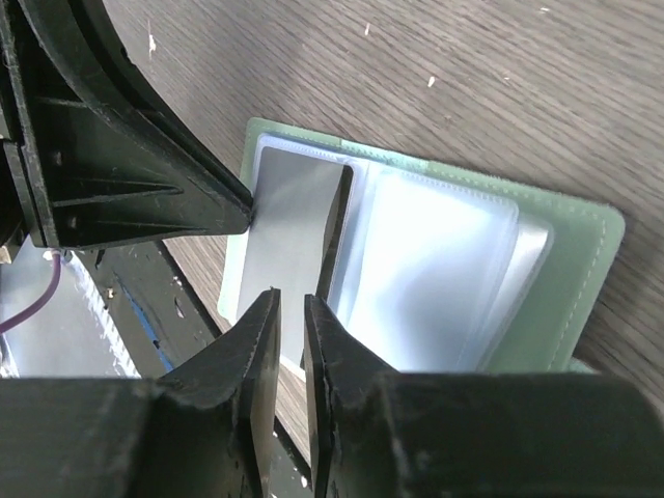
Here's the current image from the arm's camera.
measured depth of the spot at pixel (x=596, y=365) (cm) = 13.1
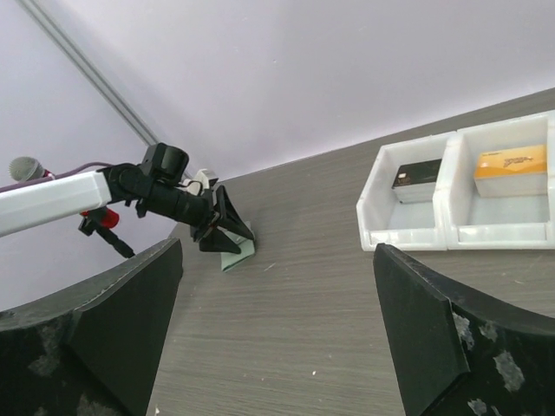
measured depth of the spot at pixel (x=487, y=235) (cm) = 43.4
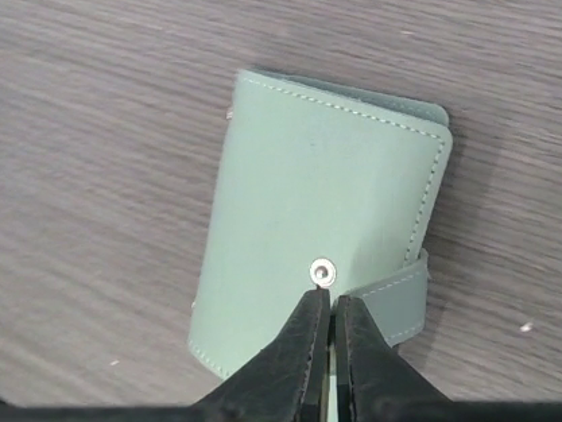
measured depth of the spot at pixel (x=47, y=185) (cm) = 25.9
